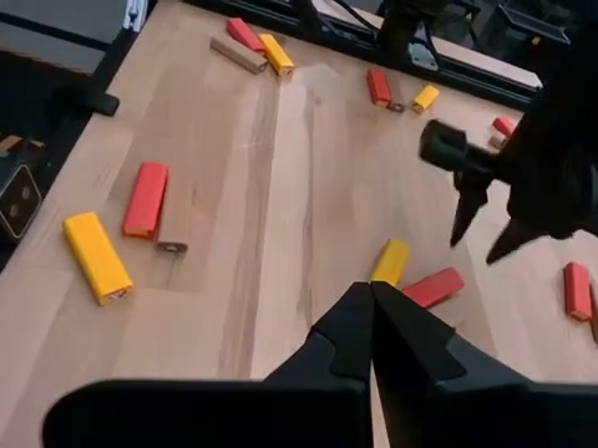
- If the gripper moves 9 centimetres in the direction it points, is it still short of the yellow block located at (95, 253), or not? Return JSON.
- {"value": true}
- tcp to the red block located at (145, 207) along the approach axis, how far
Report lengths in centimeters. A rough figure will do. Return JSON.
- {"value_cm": 23}
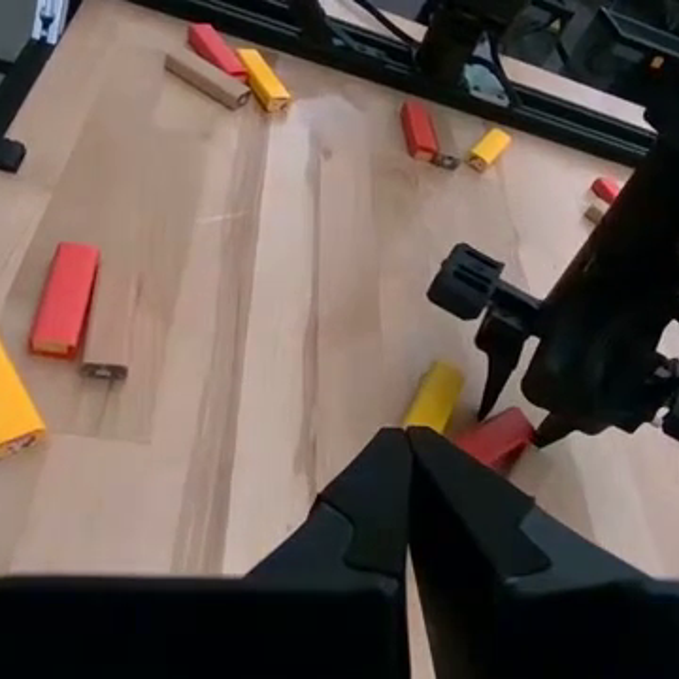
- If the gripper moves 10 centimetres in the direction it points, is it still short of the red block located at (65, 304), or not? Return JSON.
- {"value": true}
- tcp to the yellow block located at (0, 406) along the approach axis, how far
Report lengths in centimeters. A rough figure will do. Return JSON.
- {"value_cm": 17}
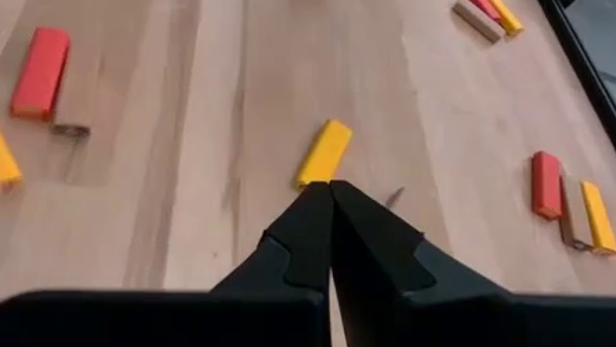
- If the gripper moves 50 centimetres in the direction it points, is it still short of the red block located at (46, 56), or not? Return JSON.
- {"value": false}
